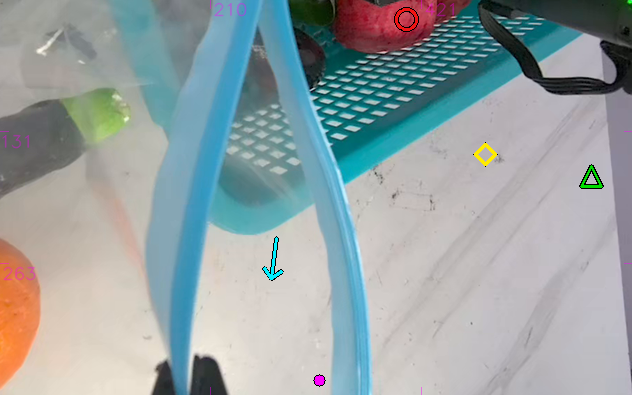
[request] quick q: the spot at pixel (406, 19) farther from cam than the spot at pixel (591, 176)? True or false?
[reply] false
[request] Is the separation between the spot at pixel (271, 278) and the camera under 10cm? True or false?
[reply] false
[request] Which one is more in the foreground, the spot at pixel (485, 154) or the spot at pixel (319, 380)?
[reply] spot at pixel (319, 380)
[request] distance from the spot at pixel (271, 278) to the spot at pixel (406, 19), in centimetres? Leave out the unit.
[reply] 19
